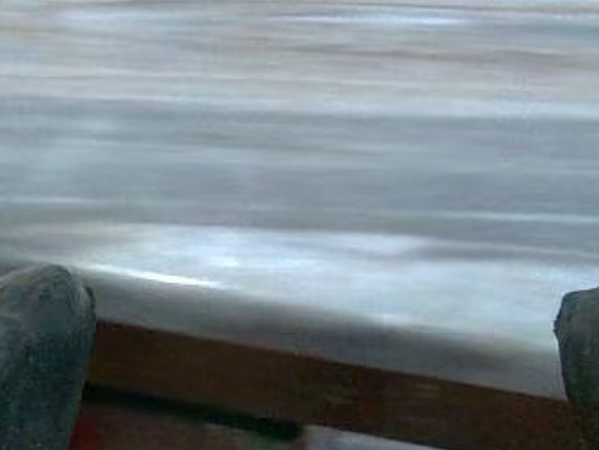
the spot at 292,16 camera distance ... 24 cm
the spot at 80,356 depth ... 9 cm
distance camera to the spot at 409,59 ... 21 cm
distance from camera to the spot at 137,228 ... 15 cm
